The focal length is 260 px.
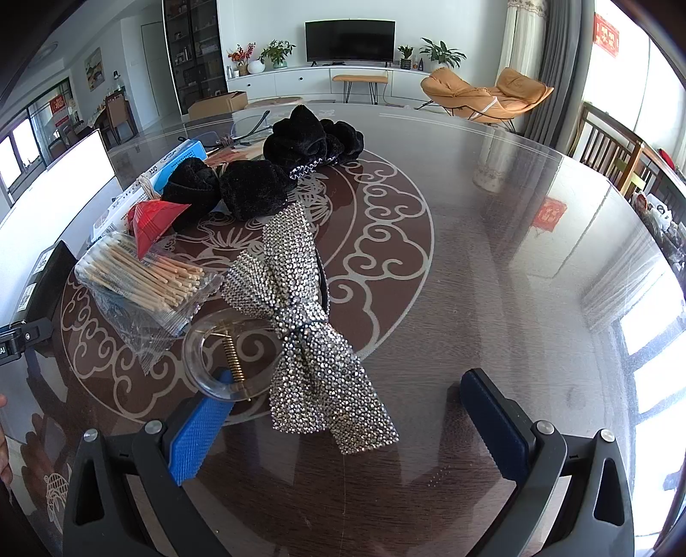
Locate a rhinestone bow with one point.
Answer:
(308, 325)

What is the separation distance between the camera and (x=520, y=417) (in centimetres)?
7.1

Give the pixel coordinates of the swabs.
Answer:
(145, 278)

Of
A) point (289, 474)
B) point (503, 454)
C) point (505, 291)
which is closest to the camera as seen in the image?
point (503, 454)

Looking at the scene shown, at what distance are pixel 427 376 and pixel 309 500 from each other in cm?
8.6

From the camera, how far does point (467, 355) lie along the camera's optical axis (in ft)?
0.443

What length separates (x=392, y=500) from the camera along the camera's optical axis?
9.1 cm

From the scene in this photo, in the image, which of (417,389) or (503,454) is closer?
(503,454)

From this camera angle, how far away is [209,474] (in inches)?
3.80

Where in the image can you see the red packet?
(150, 223)

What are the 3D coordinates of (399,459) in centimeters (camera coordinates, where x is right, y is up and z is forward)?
(2.8, -7.7, 10.4)

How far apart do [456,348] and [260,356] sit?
0.106m

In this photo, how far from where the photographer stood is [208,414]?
82 mm

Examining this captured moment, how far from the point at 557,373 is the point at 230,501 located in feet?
0.666

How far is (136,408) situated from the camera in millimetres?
100

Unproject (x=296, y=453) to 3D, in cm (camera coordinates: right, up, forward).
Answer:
(-2.0, -7.4, 10.7)

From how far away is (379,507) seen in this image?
0.089 metres

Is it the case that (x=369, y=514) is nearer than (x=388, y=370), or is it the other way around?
(x=369, y=514)

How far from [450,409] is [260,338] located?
0.334 feet

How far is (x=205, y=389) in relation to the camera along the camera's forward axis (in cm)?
9.1

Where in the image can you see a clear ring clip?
(218,355)
